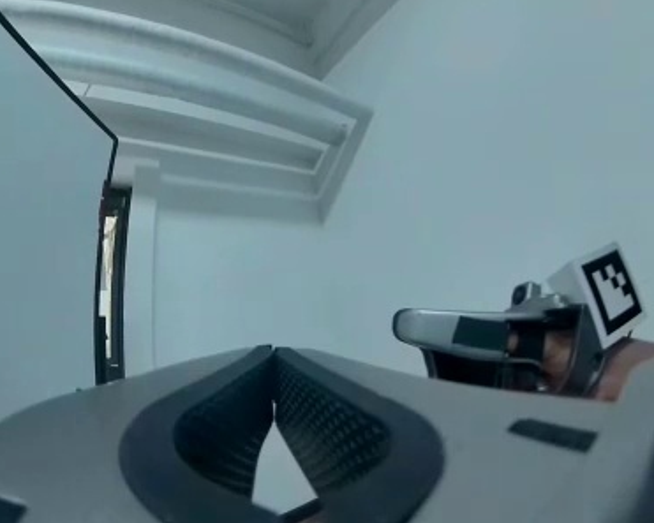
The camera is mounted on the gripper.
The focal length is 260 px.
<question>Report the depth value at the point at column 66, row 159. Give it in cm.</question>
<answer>43.2 centimeters.</answer>
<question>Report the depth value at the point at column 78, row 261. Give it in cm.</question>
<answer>49.8 centimeters.</answer>
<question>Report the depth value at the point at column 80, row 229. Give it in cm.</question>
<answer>50.3 centimeters.</answer>
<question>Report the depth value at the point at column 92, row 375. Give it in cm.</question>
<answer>51.9 centimeters.</answer>
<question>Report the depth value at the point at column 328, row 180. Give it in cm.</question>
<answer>152.4 centimeters.</answer>
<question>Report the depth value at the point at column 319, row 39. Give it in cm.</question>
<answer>160.0 centimeters.</answer>
